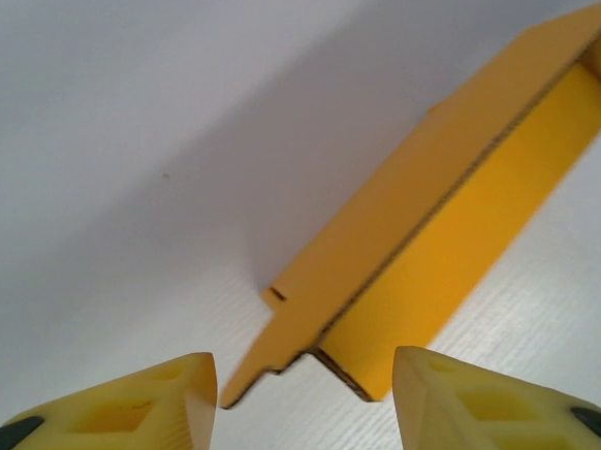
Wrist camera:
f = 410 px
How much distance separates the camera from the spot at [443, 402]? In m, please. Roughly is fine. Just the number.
0.07

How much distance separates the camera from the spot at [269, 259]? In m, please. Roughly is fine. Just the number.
0.23

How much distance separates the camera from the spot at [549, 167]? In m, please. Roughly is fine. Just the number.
0.16

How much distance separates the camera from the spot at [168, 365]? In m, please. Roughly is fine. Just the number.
0.08

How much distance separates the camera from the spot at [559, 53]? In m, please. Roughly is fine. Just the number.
0.14

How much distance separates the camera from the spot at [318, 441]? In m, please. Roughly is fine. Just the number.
0.22

